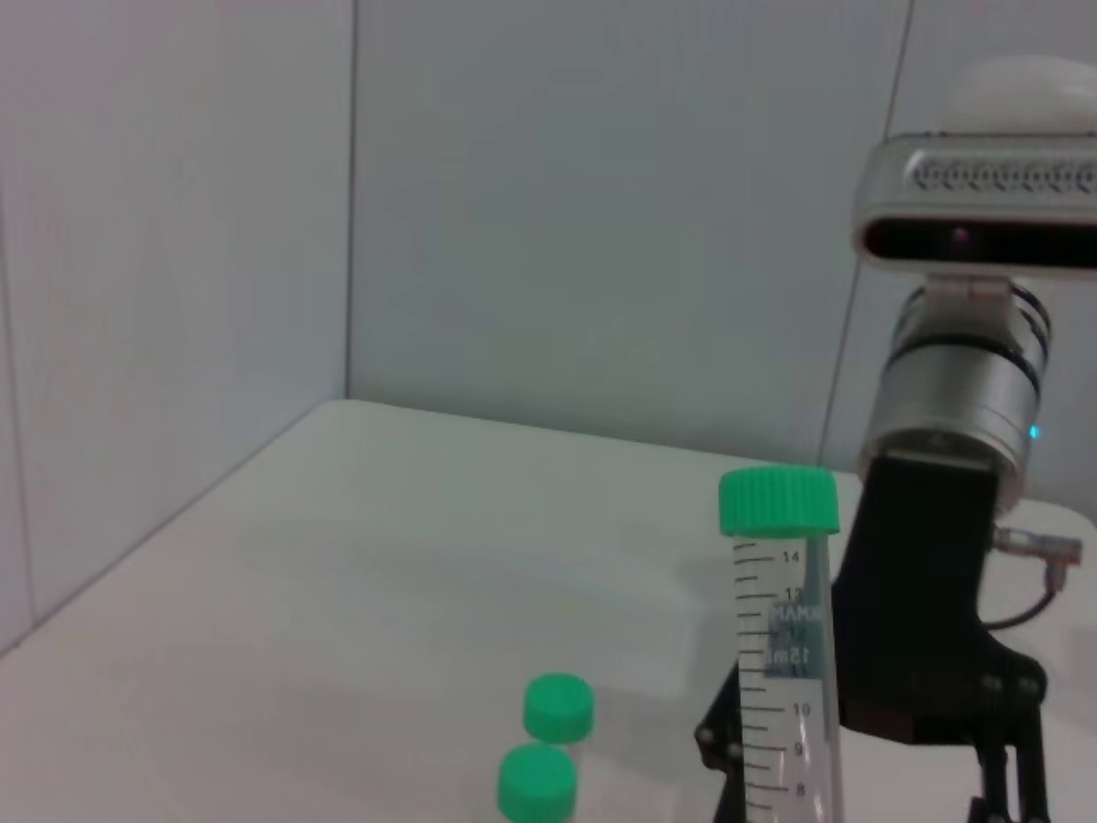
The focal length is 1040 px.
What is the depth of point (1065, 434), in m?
0.81
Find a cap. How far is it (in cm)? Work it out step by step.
Position in the image: (539, 779)
Edge pixels: (499, 782), (576, 782)
Apparent span = 576 - 499 = 77 px
Actual span ≈ 2.0 cm
Depth = focal length * actual span / apparent span = 1040 * 2.0 / 77 = 27.0 cm
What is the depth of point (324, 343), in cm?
82.7
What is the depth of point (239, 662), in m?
0.51
